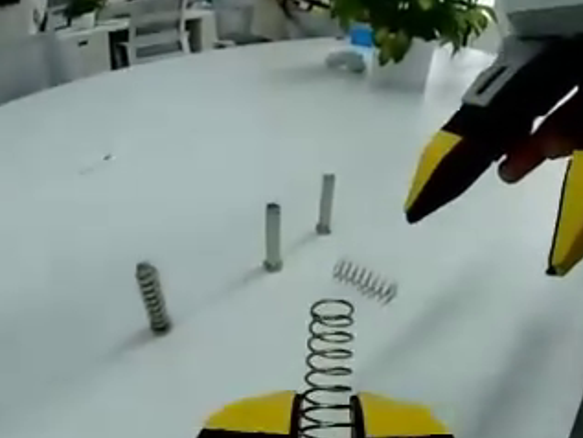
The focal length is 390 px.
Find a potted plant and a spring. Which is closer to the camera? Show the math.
Potted plant: at (418, 6), depth ≈ 70.7 cm
Spring: at (368, 282), depth ≈ 31.3 cm
Depths: 31.3 < 70.7
Closer to the camera: spring
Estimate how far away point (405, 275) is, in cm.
32.4
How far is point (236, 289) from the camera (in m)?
0.29
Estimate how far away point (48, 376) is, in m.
0.20
